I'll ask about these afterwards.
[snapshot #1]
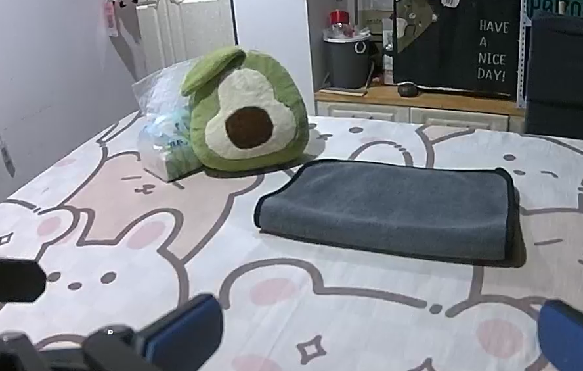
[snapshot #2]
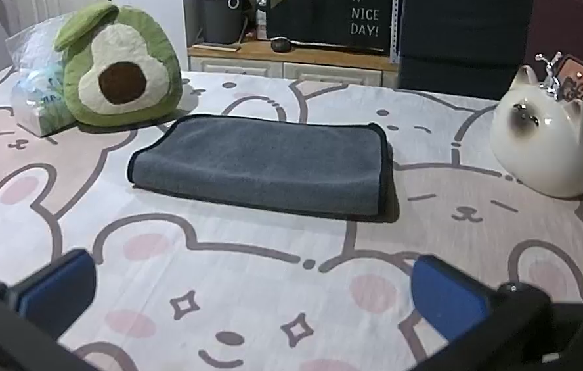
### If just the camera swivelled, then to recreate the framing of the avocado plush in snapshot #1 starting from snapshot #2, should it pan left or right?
Left.

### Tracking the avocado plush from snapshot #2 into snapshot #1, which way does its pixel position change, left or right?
Right.

